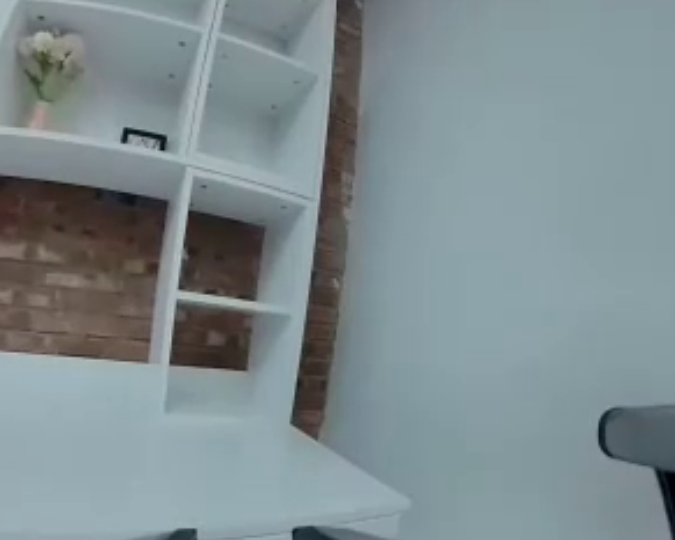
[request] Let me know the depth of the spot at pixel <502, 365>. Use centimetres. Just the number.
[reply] 76
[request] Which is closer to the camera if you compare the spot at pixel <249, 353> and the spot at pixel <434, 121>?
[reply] spot at pixel <249, 353>
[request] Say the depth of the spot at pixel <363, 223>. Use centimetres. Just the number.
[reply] 122
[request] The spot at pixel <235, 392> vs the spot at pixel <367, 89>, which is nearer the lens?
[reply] spot at pixel <235, 392>
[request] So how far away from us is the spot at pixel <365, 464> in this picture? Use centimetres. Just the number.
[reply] 95
